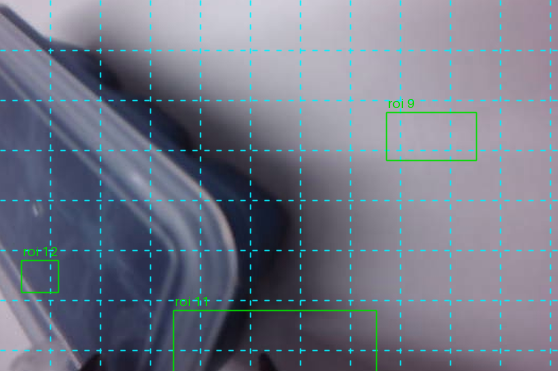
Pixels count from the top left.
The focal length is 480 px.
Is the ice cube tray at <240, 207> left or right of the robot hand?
Right
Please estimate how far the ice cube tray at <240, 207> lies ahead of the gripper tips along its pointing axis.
Around 17 millimetres
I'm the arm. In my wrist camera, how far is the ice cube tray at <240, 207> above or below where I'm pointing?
25 millimetres up
